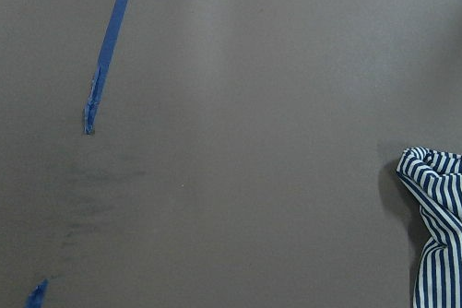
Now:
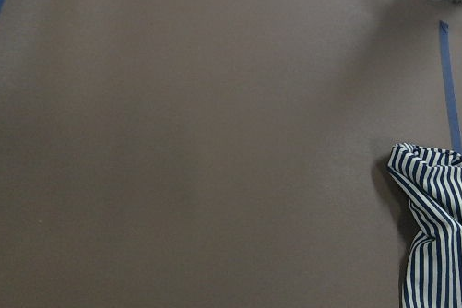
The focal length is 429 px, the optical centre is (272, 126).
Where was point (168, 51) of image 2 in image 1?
[277, 36]
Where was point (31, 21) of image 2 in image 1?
[156, 7]
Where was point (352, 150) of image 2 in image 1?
[451, 132]
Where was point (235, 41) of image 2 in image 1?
[337, 27]
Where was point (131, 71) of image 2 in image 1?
[246, 54]
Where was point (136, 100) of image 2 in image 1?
[252, 80]
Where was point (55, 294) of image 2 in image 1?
[195, 252]
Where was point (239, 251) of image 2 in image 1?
[353, 221]
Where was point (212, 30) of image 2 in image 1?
[315, 17]
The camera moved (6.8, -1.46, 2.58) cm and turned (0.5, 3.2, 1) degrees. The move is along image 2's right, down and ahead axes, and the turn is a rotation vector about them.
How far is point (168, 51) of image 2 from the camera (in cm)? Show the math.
Same point in image 1: (277, 36)
Lens distortion: small
Without the rotation = (277, 36) rotated by (-0.5, -3.2, -1) degrees = (252, 40)
Parallax in x = 252 - 168 = 84 px
Pixels from centre = 252 - 272 = -20 px
Depth = (focal length * move right - pixels from centre * move ahead) / parallax = (429 * 6.8 - (-20) * 2.58) / 84 = (2917.2 - (-51.6)) / 84 = 2968.8 / 84 = 35.3 cm
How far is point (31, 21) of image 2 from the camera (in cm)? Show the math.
Same point in image 1: (156, 7)
Lens distortion: small
Without the rotation = (156, 7) rotated by (-0.5, -3.2, -1) degrees = (128, 11)
Parallax in x = 128 - 31 = 97 px
Pixels from centre = 128 - 272 = -144 px
Depth = (focal length * move right - pixels from centre * move ahead) / parallax = (429 * 6.8 - (-144) * 2.58) / 97 = (2917.2 - (-371.52)) / 97 = 3288.72 / 97 = 33.9 cm
